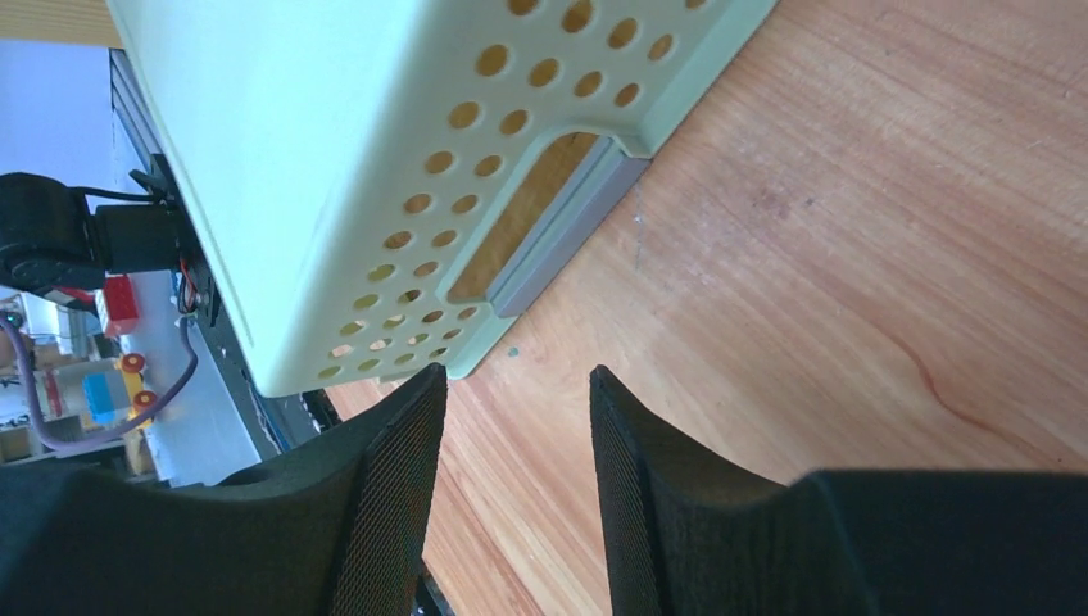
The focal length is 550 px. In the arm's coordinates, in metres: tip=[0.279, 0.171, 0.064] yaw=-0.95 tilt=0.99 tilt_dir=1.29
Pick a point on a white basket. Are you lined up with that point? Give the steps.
White basket: pixel (304, 93)
Going straight down, the gripper lands at: (622, 347)
Offset right in the image ~ -0.038 m
Offset up in the image ~ 0.074 m
Image right, in the arm's axes = (cos(yaw), sin(yaw)) = (cos(-0.95), sin(-0.95)) = (0.582, -0.813)
Image up, in the arm's axes = (-sin(yaw), cos(yaw)) = (0.813, 0.582)
Move = offset right * image right + offset up * image up = -0.038 * (0.582, -0.813) + 0.074 * (0.813, 0.582) = (0.038, 0.074) m
New position = tip + move = (0.279, 0.171) + (0.038, 0.074) = (0.317, 0.245) m
Distance to move = sqrt(0.038**2 + 0.074**2) = 0.083 m
Lined up (within 0.02 m)? 0.083 >= 0.02, so no
